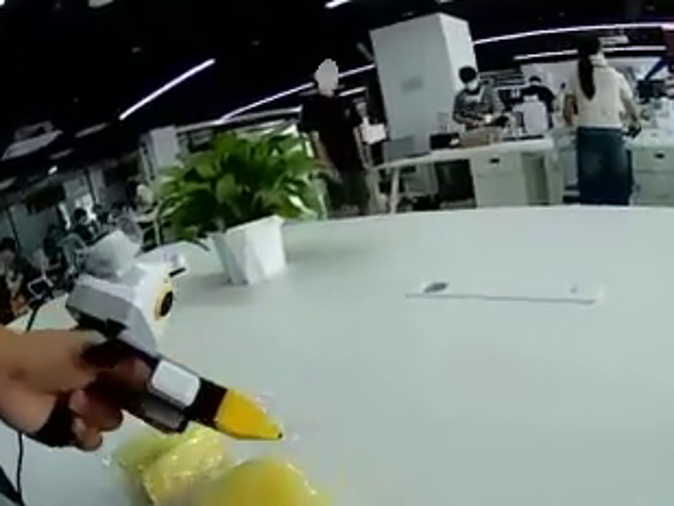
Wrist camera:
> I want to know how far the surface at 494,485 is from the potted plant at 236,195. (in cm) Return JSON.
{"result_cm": 72.4}
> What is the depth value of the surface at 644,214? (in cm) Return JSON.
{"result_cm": 89.6}
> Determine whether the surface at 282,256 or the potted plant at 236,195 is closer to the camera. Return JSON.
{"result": "potted plant at 236,195"}
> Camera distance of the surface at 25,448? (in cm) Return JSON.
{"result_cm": 48.1}
